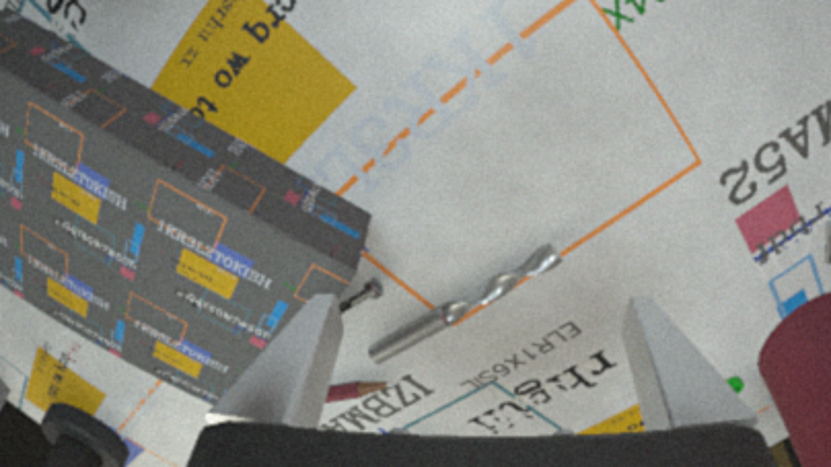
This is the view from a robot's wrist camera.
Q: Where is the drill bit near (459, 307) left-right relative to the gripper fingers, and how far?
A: left by 0.01 m
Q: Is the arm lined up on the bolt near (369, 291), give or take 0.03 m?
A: no
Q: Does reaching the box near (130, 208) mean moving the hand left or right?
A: left
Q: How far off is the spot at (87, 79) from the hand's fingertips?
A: 0.18 m
